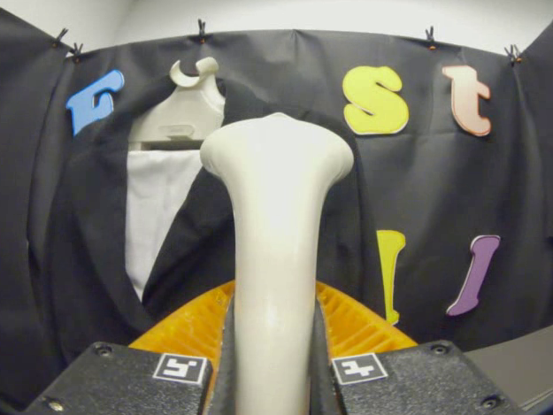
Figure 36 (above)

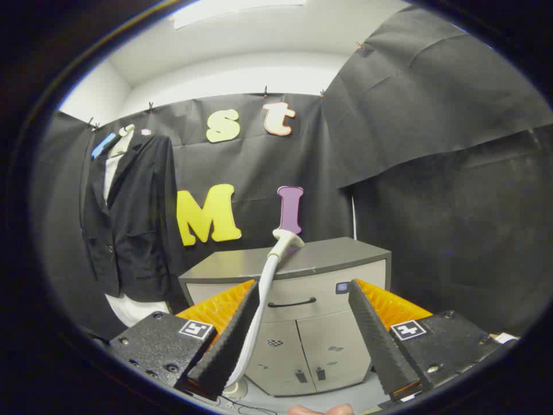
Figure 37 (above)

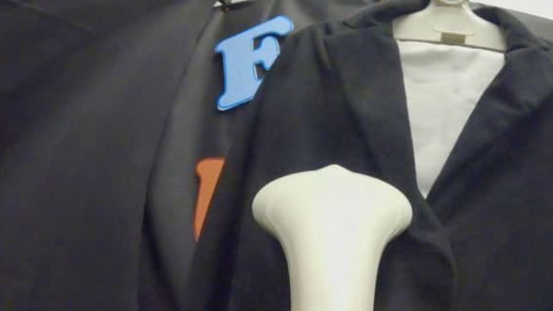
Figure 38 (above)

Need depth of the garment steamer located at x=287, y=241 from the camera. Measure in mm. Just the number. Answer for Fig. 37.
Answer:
531
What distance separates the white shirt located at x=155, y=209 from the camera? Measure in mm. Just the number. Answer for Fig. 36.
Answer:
295
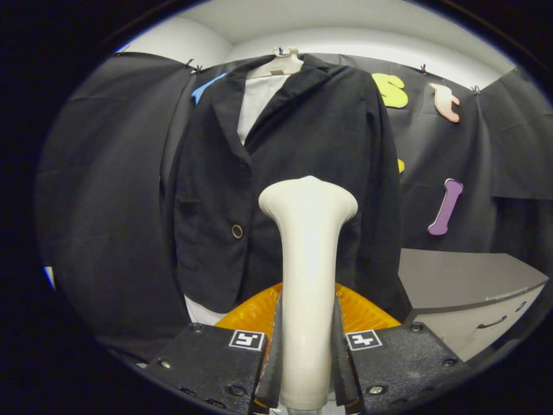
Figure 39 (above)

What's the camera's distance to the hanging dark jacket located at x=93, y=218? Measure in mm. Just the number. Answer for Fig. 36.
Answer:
274
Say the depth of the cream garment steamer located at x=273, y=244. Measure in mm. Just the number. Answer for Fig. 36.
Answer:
123
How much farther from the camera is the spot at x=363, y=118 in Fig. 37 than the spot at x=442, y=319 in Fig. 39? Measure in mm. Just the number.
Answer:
509
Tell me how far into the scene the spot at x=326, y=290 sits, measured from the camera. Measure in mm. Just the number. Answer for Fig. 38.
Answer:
108
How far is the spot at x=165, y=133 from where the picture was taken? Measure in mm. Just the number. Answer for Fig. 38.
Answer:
848
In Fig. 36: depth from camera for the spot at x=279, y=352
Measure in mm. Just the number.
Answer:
99
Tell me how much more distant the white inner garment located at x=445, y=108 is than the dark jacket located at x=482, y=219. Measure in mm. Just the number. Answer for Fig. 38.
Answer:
52
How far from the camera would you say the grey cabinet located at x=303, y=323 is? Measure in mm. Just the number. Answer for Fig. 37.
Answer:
410
